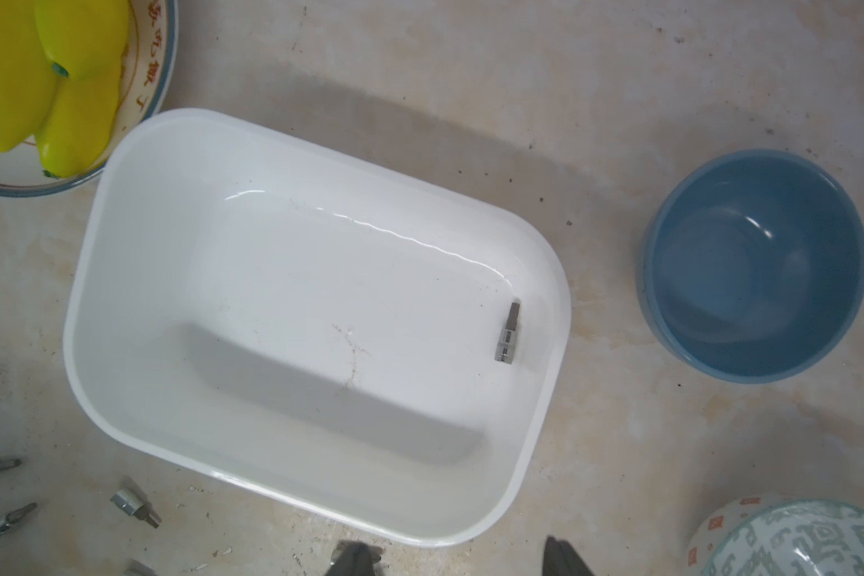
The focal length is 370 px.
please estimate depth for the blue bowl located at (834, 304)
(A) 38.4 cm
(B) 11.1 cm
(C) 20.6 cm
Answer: C
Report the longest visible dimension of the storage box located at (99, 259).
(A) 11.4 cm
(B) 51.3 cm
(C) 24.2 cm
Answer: C
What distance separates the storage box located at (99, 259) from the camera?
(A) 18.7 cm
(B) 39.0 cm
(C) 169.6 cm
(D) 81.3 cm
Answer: A
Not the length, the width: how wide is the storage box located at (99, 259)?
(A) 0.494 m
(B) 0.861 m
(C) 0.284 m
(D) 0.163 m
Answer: D
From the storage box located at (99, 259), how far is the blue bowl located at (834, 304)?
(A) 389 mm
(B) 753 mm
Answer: A
